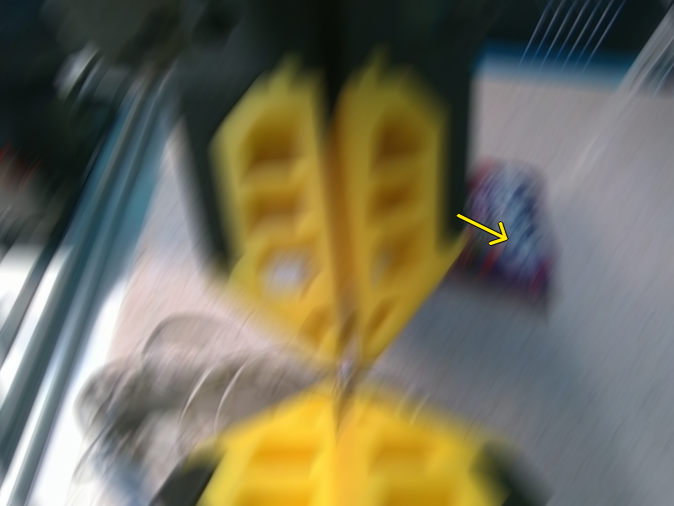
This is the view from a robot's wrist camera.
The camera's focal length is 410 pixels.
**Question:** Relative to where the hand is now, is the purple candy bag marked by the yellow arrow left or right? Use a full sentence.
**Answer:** To reach the purple candy bag marked by the yellow arrow, the hand has to go right.

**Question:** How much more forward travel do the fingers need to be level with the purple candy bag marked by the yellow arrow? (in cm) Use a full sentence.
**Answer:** In the gripper's forward direction, the gap from the tips to the purple candy bag marked by the yellow arrow measures 21.9 cm.

